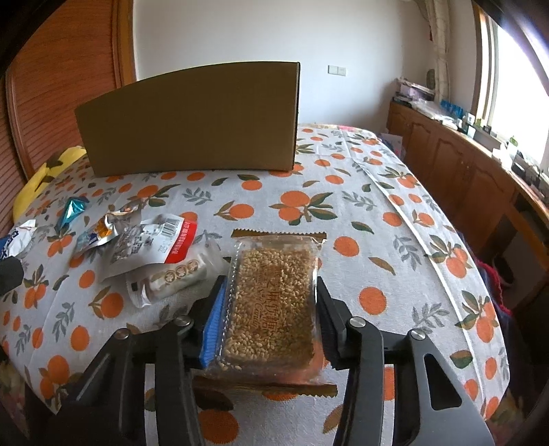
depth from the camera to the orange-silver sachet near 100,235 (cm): 13
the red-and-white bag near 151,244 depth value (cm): 12
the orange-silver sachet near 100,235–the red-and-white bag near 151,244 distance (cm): 7
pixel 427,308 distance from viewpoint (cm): 11
